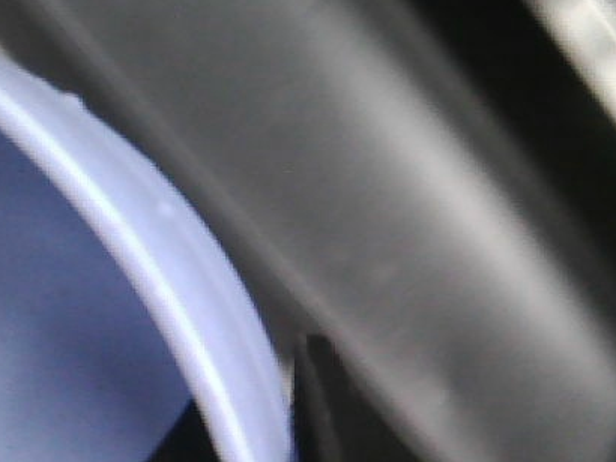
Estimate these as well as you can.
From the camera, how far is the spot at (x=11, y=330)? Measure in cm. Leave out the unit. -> 15.2
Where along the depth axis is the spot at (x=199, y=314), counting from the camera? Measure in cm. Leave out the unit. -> 8.3
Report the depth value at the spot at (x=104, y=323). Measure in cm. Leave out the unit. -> 14.8
